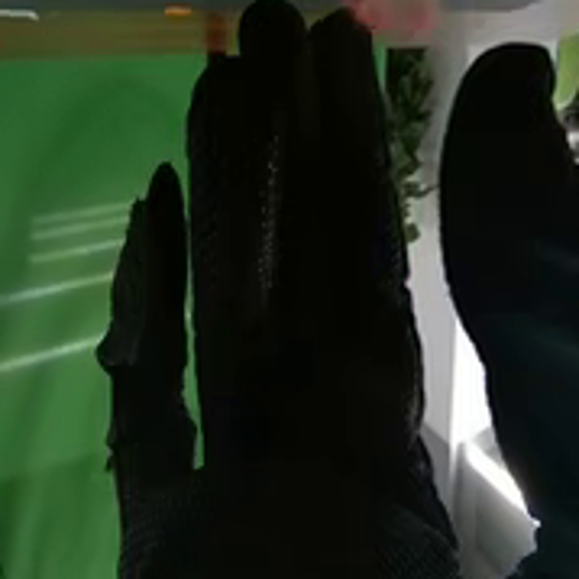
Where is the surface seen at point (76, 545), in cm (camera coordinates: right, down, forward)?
(-73.4, 49.5, 121.4)

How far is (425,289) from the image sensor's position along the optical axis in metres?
2.895

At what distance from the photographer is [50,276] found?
43.00 inches

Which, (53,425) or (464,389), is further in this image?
(464,389)

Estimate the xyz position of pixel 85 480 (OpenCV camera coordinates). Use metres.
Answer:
(-0.695, 0.366, 1.207)

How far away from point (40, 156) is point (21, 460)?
54.3 cm

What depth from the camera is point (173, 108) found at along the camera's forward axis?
1.195m

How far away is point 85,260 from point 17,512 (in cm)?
50.4

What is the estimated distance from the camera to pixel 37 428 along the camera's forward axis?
3.679ft

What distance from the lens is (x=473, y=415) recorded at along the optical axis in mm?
2842

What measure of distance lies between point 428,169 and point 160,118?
2.013m

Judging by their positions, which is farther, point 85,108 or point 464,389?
point 464,389

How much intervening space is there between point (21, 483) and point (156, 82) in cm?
84.3

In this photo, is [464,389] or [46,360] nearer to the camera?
[46,360]

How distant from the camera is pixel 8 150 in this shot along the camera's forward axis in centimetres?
100.7

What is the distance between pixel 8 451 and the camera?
3.572ft

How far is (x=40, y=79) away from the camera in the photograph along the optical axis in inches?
40.28

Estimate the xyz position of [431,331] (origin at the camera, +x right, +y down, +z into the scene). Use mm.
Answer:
(1093, 183, 2874)

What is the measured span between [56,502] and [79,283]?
0.426m

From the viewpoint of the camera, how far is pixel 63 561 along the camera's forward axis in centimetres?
120.0

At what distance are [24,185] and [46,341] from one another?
0.275 metres
